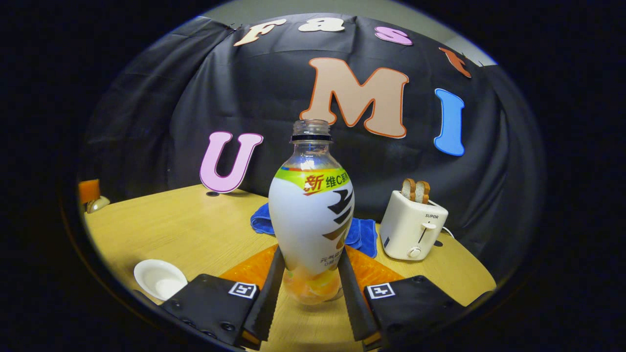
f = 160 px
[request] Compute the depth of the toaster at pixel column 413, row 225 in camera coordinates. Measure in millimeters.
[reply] 289 mm
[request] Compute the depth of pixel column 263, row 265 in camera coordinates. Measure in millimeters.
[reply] 97 mm
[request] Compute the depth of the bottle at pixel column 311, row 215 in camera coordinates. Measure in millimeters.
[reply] 82 mm
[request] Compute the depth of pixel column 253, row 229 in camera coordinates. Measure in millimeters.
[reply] 387 mm
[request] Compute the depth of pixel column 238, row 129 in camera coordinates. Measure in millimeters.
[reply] 585 mm
